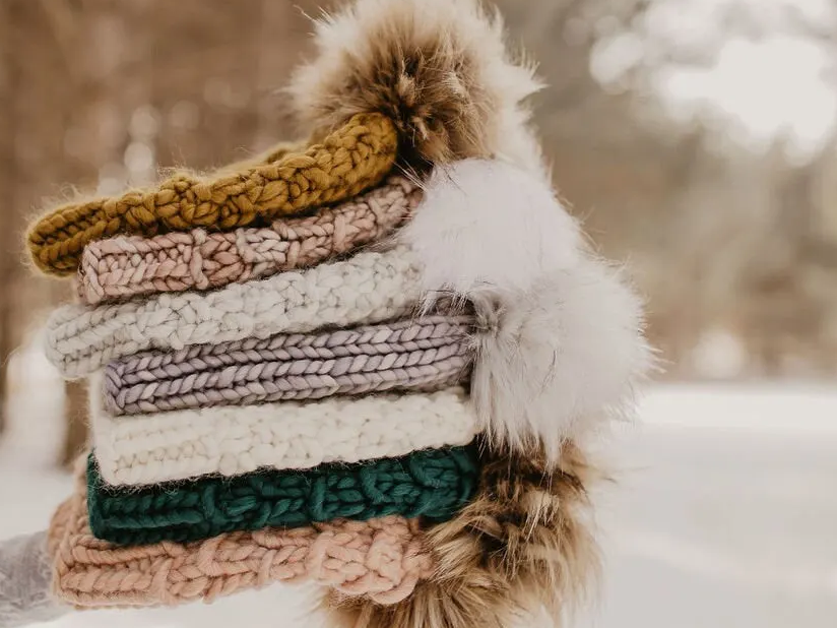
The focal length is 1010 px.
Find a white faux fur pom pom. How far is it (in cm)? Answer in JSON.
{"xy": [559, 357], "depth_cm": 46.7}
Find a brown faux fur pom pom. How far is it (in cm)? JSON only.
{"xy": [474, 589], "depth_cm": 49.2}
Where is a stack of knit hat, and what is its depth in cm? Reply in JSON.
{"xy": [352, 354], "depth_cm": 46.7}
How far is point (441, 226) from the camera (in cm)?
47.1
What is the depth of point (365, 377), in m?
0.463
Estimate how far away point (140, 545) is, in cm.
47.9
